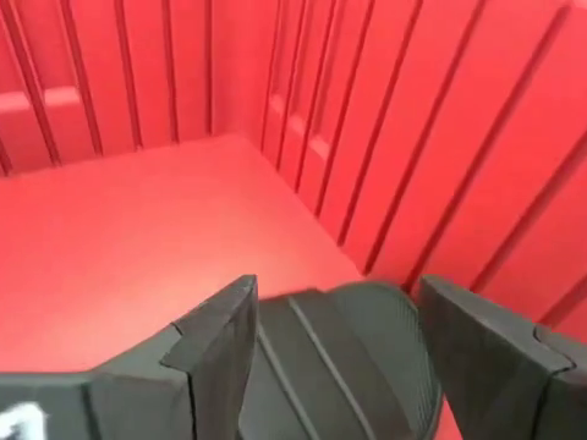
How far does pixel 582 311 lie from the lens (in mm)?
159

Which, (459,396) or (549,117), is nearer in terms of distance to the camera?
(459,396)

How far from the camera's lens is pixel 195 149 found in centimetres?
35.0

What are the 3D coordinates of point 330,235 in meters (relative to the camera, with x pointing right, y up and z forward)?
(0.029, -0.012, 0.301)

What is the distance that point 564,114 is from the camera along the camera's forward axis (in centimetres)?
14.6

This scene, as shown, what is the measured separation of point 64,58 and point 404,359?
0.282 metres

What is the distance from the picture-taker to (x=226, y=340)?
7.5 cm

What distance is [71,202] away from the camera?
0.284 meters

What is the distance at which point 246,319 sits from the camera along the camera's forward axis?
0.290ft

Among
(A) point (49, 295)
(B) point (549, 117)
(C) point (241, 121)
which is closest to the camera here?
(B) point (549, 117)

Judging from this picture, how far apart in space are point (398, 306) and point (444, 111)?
0.108 meters

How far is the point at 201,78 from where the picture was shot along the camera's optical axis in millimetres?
320

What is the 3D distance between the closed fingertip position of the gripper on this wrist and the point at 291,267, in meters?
0.166

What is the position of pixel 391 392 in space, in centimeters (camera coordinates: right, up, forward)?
(4.7, -8.3, 18.8)

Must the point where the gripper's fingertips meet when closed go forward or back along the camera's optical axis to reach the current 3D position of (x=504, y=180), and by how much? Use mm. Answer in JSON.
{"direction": "forward", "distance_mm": 65}

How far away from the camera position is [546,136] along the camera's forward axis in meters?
0.153

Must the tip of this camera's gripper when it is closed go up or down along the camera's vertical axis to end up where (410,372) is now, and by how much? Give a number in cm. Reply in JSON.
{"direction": "down", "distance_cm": 5.8}

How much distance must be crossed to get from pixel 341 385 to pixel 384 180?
12.1 cm

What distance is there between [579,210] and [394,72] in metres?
0.111

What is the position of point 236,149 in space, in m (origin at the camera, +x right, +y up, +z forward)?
(-0.052, 0.064, 0.361)

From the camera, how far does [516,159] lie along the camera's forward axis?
0.167 meters

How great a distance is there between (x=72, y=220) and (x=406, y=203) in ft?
0.729

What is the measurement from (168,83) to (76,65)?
65mm

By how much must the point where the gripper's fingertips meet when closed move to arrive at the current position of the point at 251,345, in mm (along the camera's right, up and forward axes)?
(-22, -11, -14)

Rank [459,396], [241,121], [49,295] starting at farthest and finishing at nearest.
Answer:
[241,121] → [49,295] → [459,396]

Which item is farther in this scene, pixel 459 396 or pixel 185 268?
pixel 185 268
